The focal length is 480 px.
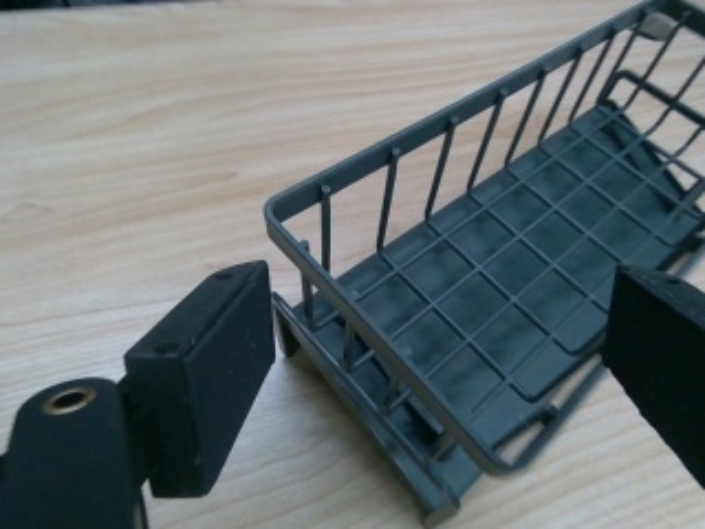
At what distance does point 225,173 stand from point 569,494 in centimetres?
23.4

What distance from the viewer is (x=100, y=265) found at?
0.778 ft

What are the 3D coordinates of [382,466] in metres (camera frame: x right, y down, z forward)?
(0.013, 0.082, 0.194)

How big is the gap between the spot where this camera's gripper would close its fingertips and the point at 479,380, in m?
0.10

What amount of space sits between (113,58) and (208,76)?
0.203 feet

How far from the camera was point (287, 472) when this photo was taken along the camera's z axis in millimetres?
191

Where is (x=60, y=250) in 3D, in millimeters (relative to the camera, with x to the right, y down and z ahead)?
(-139, -7, 240)

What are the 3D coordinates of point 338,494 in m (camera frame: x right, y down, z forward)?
(-0.005, 0.090, 0.188)

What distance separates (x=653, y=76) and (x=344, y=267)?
1.008 feet

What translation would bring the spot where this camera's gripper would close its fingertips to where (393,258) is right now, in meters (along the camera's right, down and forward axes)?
(0.001, -0.010, 0.123)

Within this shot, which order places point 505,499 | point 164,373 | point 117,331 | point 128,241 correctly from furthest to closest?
1. point 128,241
2. point 117,331
3. point 505,499
4. point 164,373

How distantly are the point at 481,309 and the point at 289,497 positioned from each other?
112 mm

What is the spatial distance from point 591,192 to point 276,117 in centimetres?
19.4

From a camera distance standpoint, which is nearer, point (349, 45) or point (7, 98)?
point (7, 98)

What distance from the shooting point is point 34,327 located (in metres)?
0.22

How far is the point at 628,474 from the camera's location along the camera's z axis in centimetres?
19.6

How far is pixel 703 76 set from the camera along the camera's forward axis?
36.2cm

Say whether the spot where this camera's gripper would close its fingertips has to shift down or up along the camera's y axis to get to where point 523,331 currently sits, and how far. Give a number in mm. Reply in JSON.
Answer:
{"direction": "down", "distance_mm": 23}

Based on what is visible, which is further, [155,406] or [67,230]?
[67,230]

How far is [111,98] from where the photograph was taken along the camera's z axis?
0.30 meters

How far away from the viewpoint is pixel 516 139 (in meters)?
0.25

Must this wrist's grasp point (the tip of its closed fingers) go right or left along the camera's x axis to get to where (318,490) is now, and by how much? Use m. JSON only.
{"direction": "left", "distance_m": 0.033}

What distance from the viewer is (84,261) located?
23.8 cm

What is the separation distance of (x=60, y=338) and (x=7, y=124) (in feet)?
0.48

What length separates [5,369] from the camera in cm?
20.7

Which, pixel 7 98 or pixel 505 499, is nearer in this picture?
pixel 505 499

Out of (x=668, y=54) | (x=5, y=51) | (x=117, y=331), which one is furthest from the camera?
(x=668, y=54)
